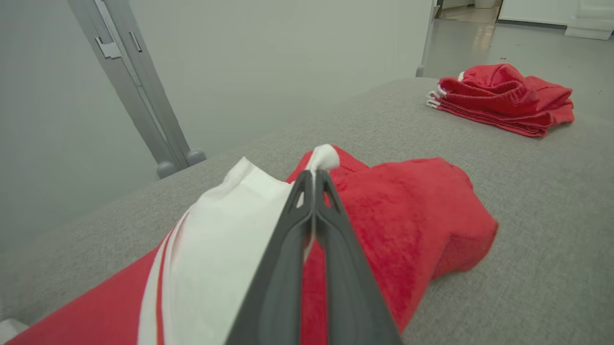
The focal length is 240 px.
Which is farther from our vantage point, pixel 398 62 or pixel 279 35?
pixel 398 62

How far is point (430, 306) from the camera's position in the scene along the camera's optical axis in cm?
13.6

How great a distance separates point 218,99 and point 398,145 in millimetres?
437

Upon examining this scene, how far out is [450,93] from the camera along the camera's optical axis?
0.337 m

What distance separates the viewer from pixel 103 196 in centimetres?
48.0

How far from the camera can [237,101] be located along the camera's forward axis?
1.896 feet

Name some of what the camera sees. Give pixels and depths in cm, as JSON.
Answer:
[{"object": "grey metal post", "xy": [139, 90], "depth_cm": 44.6}]

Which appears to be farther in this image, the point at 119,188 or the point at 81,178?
the point at 119,188

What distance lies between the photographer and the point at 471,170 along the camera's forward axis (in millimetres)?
231

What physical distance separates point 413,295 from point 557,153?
272 millimetres

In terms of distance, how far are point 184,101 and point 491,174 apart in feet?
1.796

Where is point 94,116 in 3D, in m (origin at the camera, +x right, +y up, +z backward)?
(-0.394, 0.089, -0.417)

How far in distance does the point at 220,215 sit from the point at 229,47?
0.475 metres

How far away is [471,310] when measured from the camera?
0.134 m

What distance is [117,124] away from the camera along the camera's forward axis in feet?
1.461

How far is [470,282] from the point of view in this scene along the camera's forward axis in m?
0.146

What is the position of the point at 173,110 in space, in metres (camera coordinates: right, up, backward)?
(-0.288, 0.117, -0.499)

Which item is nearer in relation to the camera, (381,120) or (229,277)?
(229,277)
